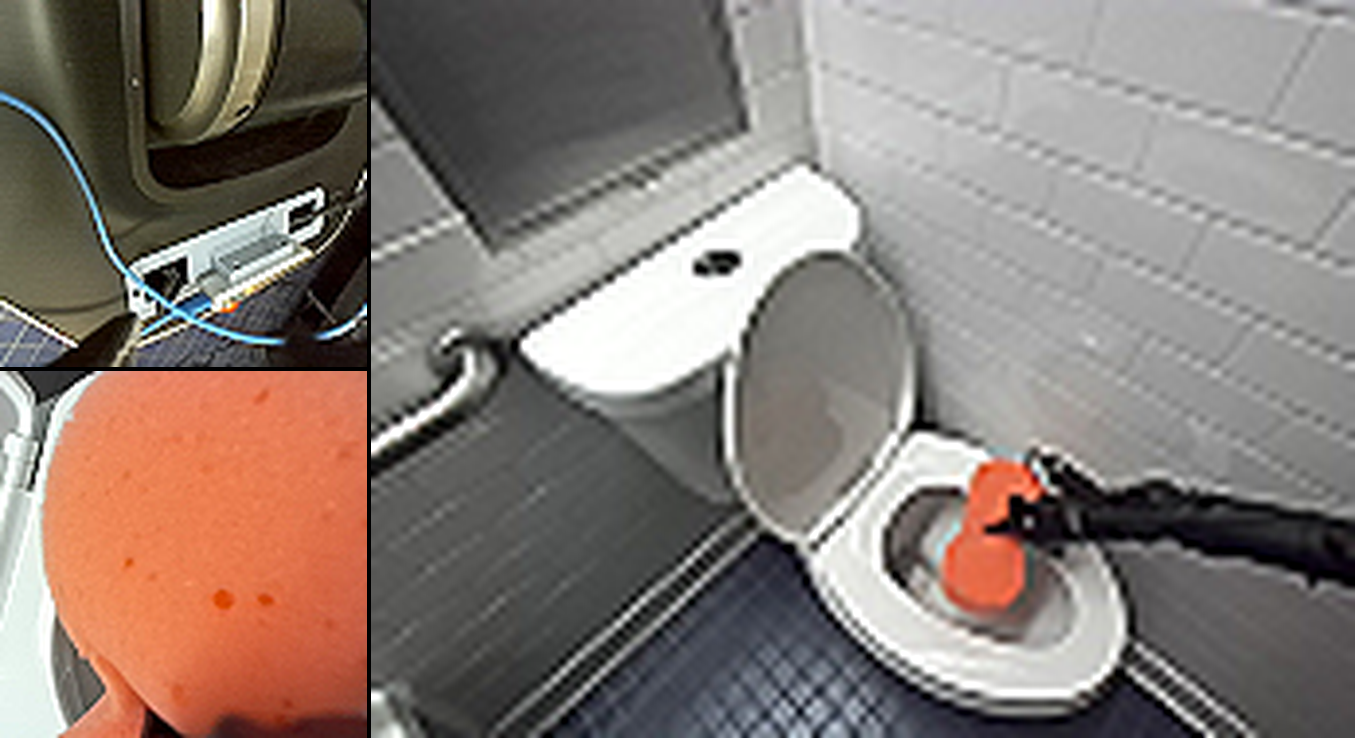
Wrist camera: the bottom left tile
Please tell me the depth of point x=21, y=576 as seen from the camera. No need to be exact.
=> 11 inches
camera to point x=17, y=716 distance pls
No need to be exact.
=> 11 inches
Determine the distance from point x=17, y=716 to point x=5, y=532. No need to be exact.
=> 6 inches
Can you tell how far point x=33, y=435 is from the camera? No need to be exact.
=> 11 inches
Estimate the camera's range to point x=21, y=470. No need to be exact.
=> 11 inches
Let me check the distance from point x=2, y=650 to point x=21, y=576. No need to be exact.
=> 3 inches
